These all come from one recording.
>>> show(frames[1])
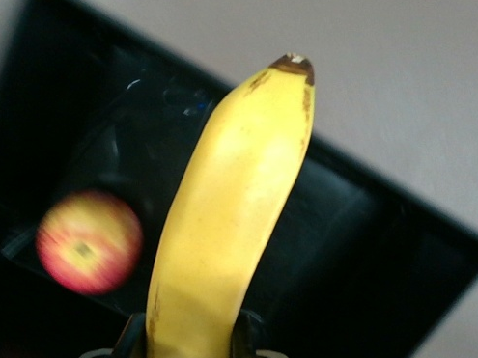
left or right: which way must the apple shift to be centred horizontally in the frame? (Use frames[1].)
Right
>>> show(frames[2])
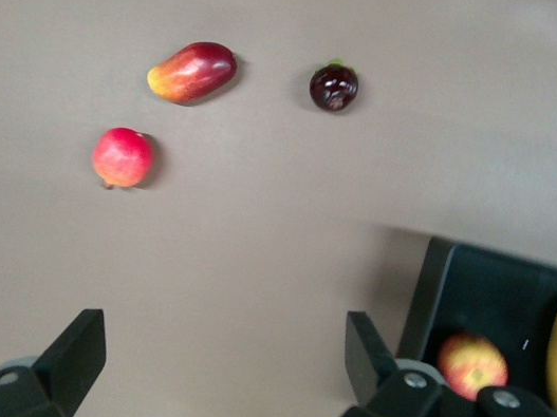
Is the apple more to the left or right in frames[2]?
Right
